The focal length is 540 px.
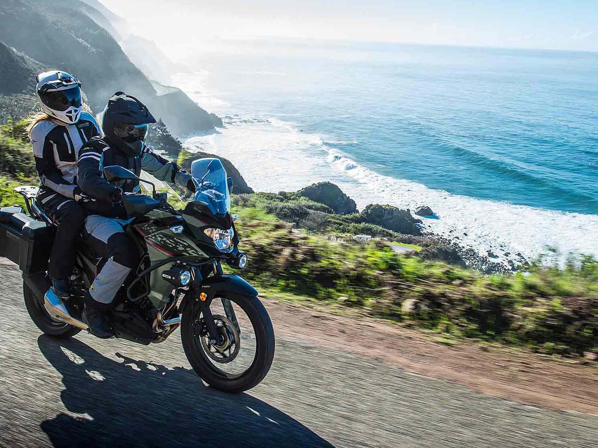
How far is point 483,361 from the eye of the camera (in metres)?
5.03

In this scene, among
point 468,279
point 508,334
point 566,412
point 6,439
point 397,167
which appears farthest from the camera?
point 397,167

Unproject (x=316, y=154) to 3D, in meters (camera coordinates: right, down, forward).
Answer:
(2.09, -8.50, 65.39)

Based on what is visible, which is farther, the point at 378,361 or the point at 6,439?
the point at 378,361

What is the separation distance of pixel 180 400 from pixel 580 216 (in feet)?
159

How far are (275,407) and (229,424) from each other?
39cm

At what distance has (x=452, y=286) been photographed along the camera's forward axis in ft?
20.9

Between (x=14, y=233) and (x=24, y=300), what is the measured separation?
1.05m

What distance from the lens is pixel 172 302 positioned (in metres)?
3.91

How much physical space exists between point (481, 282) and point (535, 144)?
71.1 metres

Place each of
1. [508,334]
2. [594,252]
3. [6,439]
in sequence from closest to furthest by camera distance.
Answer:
[6,439]
[508,334]
[594,252]

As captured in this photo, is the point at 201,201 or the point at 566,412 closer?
the point at 201,201

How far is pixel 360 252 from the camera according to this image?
743 centimetres

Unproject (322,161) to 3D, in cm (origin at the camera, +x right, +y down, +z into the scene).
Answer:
(269, -722, 6179)

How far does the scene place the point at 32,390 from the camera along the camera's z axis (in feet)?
12.1

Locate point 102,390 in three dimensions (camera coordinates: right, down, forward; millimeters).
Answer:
(-1403, 1186, 3759)

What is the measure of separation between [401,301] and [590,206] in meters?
48.2

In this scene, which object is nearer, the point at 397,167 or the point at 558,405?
the point at 558,405

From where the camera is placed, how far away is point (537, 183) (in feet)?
175

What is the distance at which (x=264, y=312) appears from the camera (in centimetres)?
364

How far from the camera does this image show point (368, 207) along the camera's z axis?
39.5 m

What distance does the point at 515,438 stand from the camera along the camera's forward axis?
363cm

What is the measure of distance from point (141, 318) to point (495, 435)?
2590mm
